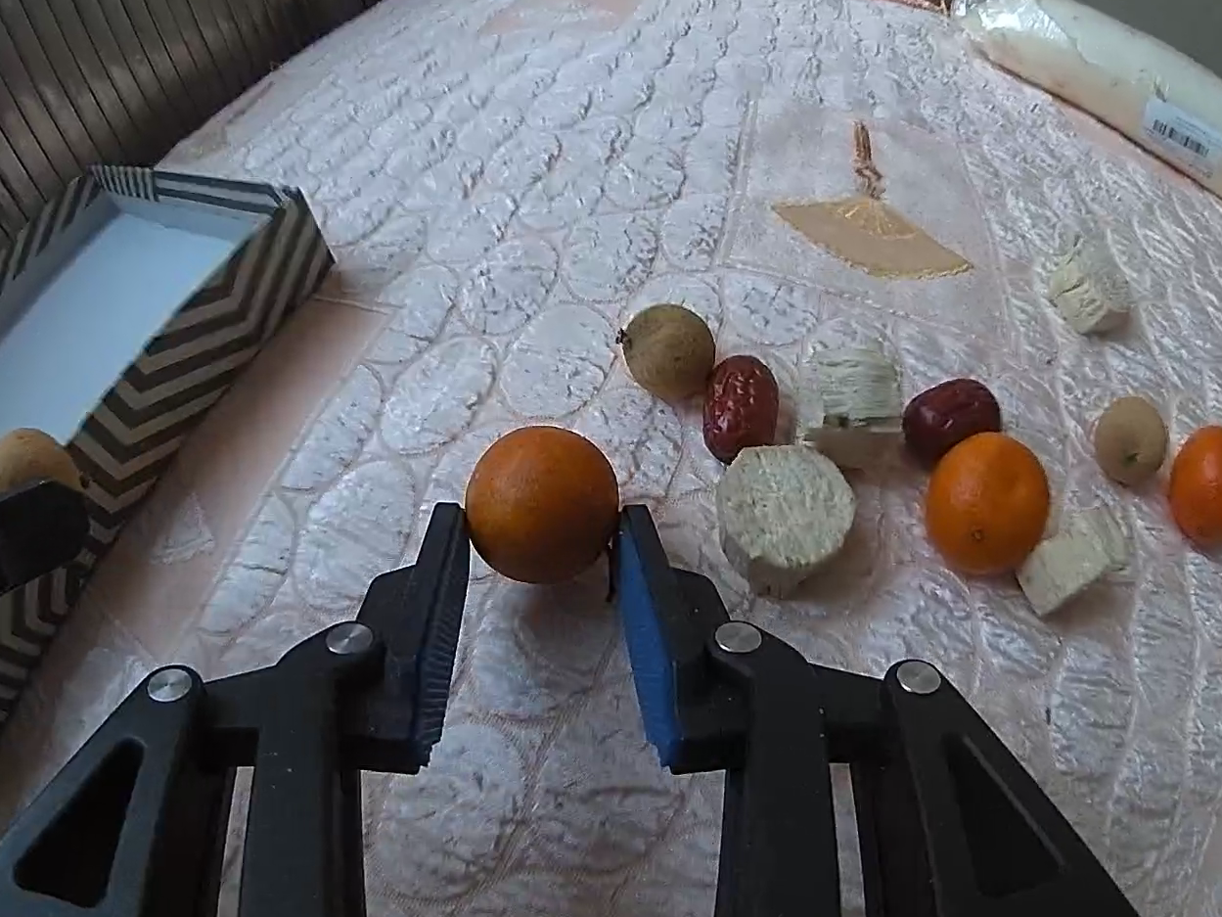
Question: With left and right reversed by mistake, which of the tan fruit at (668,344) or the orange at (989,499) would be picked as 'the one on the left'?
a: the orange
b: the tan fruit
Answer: a

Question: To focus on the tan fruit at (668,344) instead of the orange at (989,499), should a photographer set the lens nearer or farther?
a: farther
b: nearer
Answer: a

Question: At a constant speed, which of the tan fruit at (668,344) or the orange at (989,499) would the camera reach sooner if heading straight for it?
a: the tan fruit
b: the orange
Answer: b

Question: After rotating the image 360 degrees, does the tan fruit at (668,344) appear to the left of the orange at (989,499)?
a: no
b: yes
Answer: b

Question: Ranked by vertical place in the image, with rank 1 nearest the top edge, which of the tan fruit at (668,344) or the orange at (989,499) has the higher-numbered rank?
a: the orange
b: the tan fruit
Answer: a

